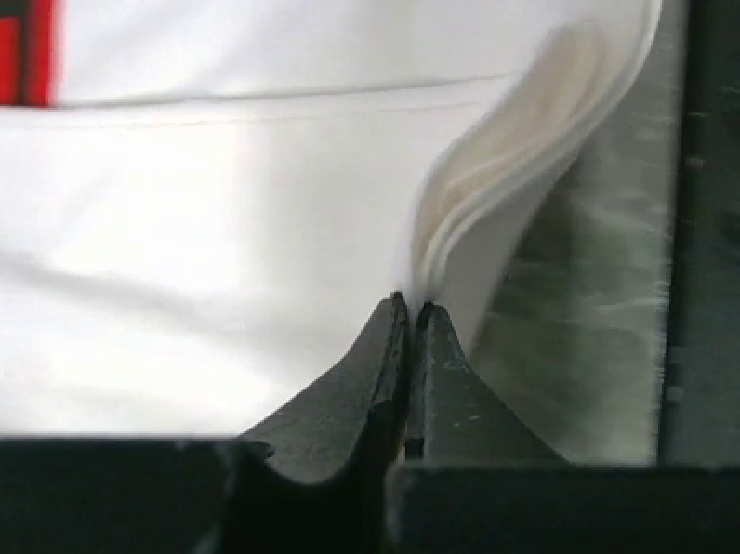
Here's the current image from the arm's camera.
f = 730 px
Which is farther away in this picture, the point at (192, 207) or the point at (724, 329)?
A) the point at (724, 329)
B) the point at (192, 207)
B) the point at (192, 207)
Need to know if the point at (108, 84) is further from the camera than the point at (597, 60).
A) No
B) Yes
B) Yes
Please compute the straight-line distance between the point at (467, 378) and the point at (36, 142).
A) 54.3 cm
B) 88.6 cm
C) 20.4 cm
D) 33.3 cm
C) 20.4 cm
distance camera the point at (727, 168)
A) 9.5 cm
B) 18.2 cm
B) 18.2 cm
